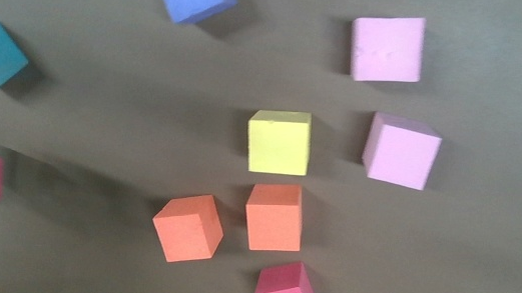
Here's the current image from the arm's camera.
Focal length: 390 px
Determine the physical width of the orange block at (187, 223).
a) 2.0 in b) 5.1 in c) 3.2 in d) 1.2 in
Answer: c)
